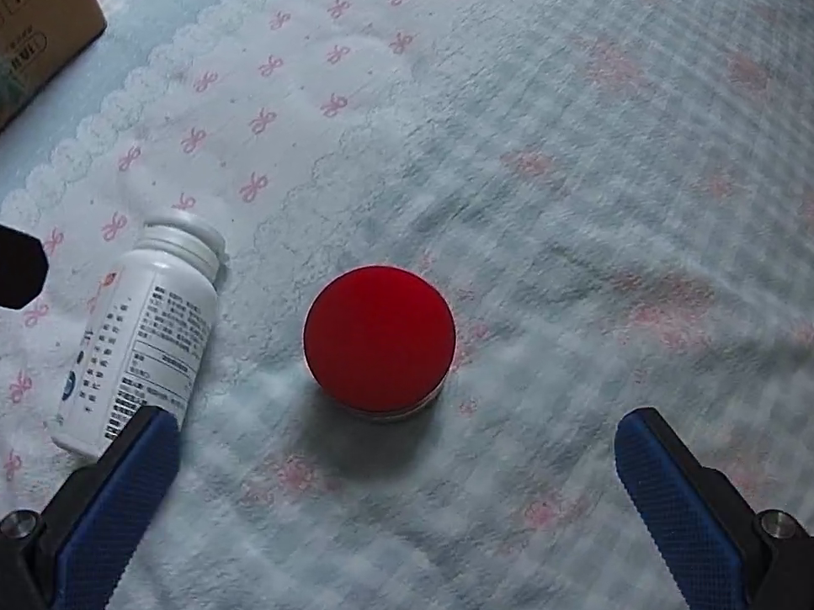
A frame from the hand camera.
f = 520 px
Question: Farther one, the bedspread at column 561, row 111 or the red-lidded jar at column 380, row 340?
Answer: The bedspread, it's more distant.

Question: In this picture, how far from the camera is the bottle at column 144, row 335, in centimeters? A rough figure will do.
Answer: 17 cm or so.

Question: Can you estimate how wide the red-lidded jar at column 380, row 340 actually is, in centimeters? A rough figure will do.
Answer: 5 cm or so.

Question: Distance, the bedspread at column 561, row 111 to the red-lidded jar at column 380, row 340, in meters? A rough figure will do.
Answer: About 0.17 m apart.

